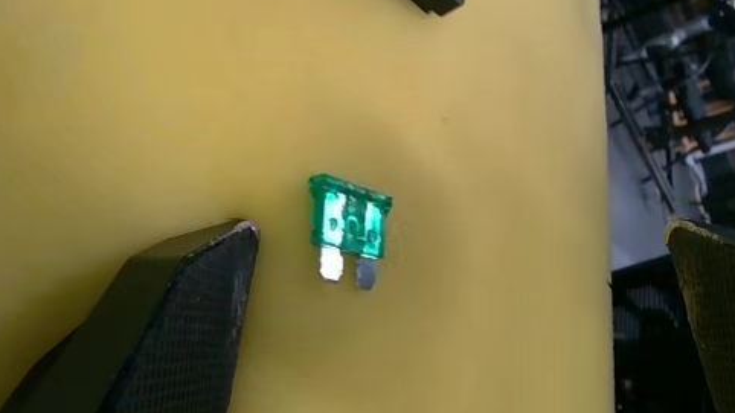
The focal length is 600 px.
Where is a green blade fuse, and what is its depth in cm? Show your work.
Location: (348, 229)
Opposite edges: (334, 280), (352, 184)
Size in pixels = sqrt((352 - 334)^2 + (280 - 184)^2) = 98 px
True size: about 1.7 cm
Distance = focal length * true size / size in pixels = 600 * 1.7 / 98 = 10.4 cm
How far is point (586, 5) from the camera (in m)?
0.30
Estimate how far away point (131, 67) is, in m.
0.09
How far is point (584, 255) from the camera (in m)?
0.20
